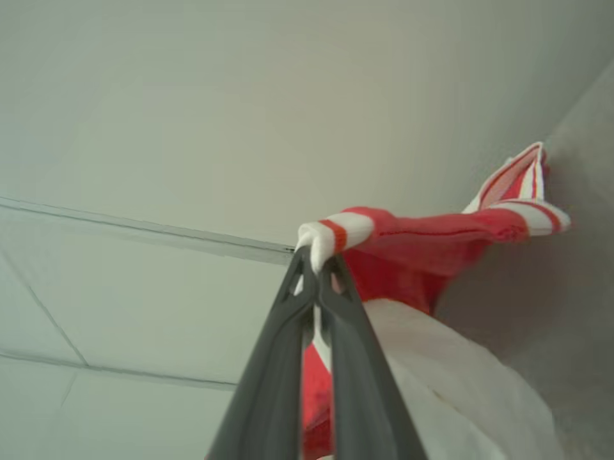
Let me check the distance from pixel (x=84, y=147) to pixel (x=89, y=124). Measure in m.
My estimate is 0.038 m.
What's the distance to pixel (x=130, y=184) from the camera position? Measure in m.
It's roughly 0.491 m from the lens.
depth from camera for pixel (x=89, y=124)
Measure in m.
The depth is 0.426 m.
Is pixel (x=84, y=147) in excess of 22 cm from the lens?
yes
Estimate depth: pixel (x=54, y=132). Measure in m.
Close to 0.429 m.
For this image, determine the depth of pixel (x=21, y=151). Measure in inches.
The camera is 17.6 in from pixel (x=21, y=151).
